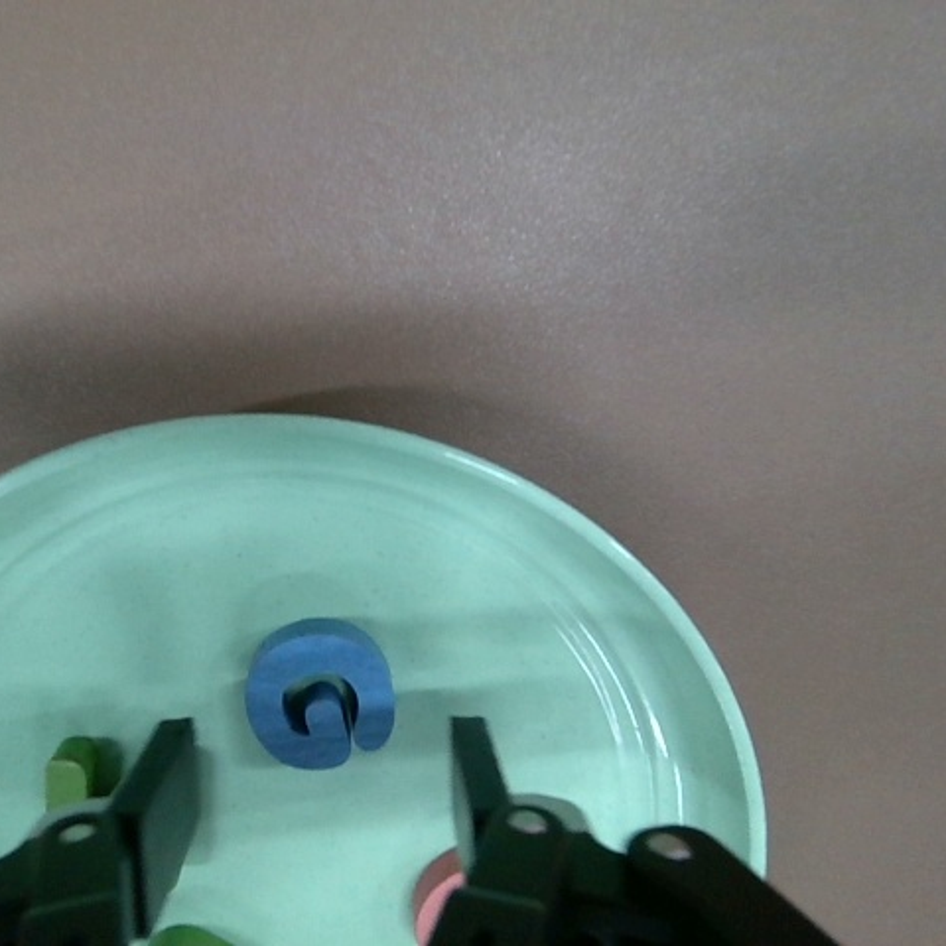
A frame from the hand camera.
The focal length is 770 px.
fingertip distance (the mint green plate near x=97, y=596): 5.8 cm
